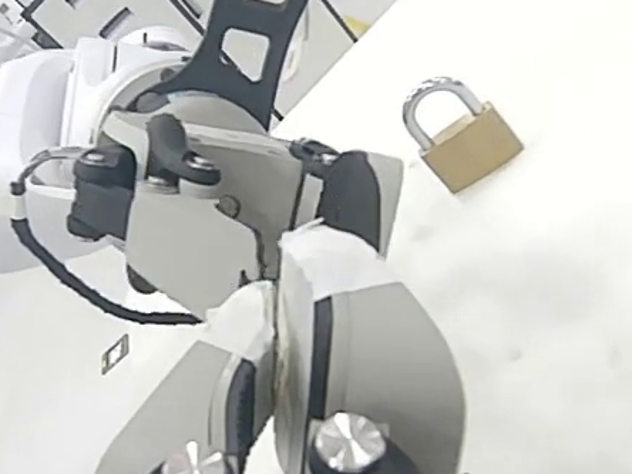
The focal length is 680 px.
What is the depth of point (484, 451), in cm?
26.0
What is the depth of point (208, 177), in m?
0.205
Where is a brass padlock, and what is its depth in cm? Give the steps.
Location: (480, 143)
Endpoints: (421, 155), (487, 106)
Span in the image = √((487 - 421)² + (155 - 106)²) = 82 px
Physical span ≈ 4.1 cm
Depth = focal length · physical span / span in the image = 680 · 4.1 / 82 = 34.0 cm
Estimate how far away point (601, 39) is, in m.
0.365
